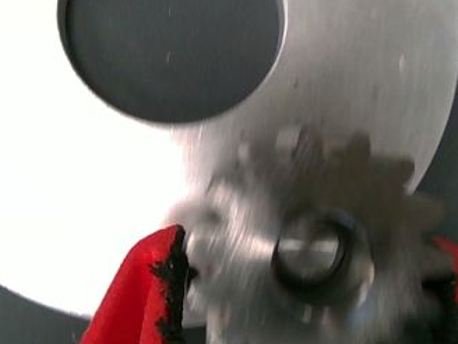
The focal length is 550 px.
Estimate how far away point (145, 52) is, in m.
0.122
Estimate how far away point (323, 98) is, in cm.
12.3
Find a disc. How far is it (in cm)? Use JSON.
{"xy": [37, 179], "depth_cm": 11.3}
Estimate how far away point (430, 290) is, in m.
0.083
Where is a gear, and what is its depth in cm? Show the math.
Pixel: (309, 253)
Edges: (216, 176), (404, 341)
Size in pixels = sqrt((404 - 216)**2 + (341 - 176)**2) = 250 px
True size ~ 3.7 cm
Depth = focal length * true size / size in pixels = 550 * 3.7 / 250 = 8.1 cm
